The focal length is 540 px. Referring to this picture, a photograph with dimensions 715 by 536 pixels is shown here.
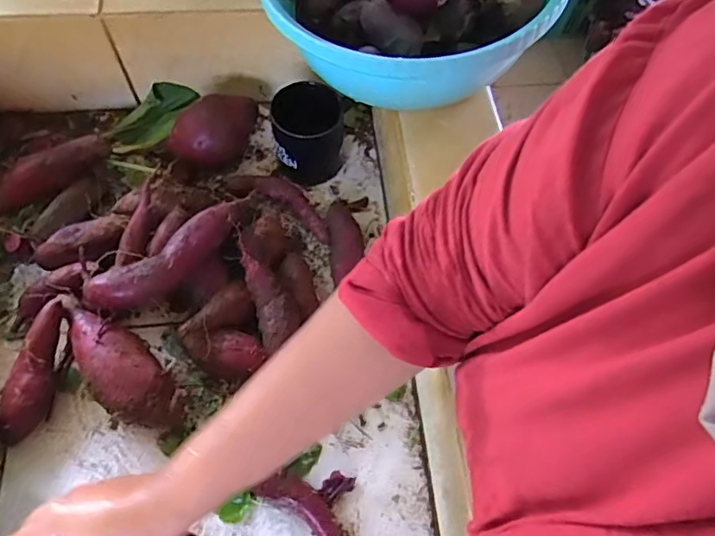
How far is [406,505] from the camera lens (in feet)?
1.663

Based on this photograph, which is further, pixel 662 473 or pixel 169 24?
pixel 169 24

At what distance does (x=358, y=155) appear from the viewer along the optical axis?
0.695m

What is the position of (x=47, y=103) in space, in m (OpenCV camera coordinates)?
(-0.398, -0.212, 0.696)

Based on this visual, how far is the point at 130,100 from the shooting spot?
0.706 meters

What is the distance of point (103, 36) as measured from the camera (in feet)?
2.019

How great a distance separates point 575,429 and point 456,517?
1.004ft

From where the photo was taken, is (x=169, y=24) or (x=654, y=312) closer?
(x=654, y=312)

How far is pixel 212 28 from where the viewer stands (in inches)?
24.26

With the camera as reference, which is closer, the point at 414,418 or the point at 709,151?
the point at 709,151

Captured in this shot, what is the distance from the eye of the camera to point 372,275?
346 millimetres

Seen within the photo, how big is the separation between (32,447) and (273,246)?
301 mm

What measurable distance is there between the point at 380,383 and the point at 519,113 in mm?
1723

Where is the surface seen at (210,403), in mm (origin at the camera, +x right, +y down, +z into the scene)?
(-147, 135, 542)

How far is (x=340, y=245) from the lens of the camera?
1.982 ft

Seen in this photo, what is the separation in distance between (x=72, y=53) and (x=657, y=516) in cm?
70.8

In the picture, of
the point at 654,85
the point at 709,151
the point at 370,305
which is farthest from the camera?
the point at 370,305

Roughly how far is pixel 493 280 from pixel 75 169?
54.3 centimetres

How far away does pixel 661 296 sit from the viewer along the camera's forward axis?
0.652 feet

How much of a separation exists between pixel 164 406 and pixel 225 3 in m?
0.433

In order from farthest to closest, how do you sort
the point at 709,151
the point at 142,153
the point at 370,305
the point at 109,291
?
the point at 142,153 → the point at 109,291 → the point at 370,305 → the point at 709,151

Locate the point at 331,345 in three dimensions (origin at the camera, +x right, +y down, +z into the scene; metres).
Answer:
(-0.017, 0.051, 0.358)

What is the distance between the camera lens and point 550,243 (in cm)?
23.5
